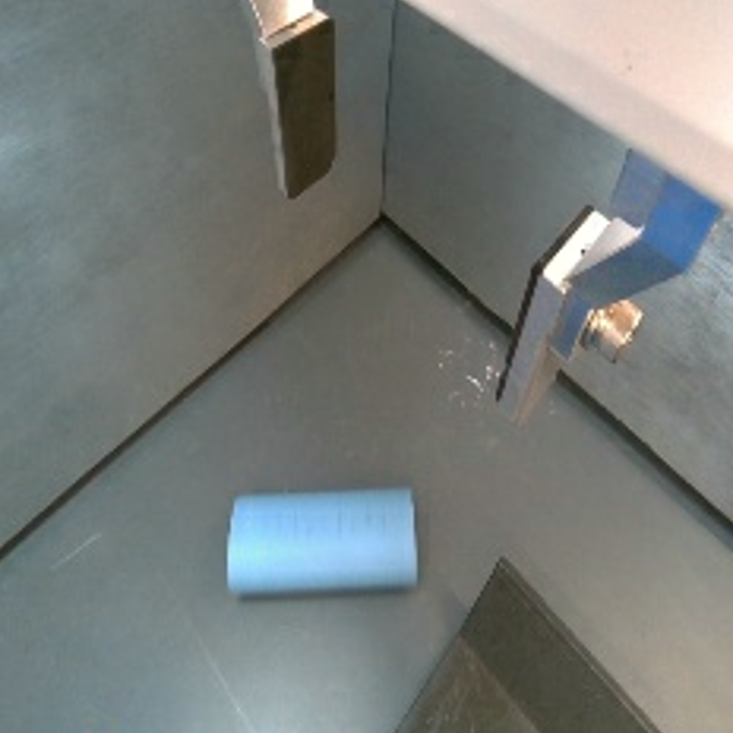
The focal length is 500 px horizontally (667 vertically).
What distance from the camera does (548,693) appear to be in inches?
9.35

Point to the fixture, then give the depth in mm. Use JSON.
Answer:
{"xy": [560, 687], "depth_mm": 234}

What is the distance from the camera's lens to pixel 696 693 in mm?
253

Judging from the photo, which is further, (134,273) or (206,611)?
(134,273)

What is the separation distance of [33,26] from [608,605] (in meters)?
0.409

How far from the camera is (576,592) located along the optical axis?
27.8cm

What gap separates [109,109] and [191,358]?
4.95 inches

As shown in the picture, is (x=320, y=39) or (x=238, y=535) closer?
(x=320, y=39)

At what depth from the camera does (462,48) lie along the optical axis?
372mm

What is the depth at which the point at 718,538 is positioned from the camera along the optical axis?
29.0 cm

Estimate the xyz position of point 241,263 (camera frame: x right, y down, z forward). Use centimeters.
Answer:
(-8.8, -5.4, 34.9)

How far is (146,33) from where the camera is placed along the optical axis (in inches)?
12.25

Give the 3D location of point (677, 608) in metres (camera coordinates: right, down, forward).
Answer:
(0.174, 0.101, 0.272)

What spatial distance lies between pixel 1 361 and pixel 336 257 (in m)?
0.228

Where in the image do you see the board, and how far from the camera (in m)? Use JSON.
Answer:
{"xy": [428, 229], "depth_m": 0.387}

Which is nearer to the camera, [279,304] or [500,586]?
[500,586]

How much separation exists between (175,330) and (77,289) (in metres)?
0.059

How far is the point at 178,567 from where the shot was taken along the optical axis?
28.7 cm

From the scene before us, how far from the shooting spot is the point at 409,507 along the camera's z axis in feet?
0.891
